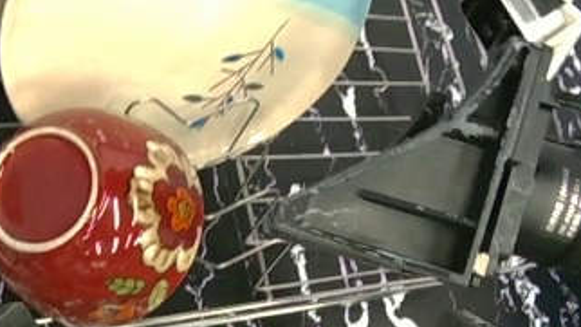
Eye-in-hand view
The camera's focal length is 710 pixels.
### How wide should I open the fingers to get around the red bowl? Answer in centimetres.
About 10.7 centimeters, judging by the image.

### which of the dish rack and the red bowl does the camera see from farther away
That would be the dish rack.

